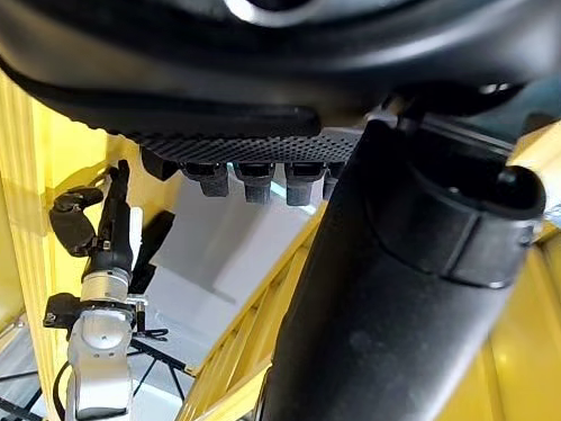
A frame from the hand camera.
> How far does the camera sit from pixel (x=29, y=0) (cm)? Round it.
4 cm
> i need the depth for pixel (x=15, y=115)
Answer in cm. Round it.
32 cm
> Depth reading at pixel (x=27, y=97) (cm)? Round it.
30 cm
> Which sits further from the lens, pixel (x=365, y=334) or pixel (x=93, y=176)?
pixel (x=93, y=176)
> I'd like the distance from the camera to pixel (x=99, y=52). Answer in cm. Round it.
5 cm
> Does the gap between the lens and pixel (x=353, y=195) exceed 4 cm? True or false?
true
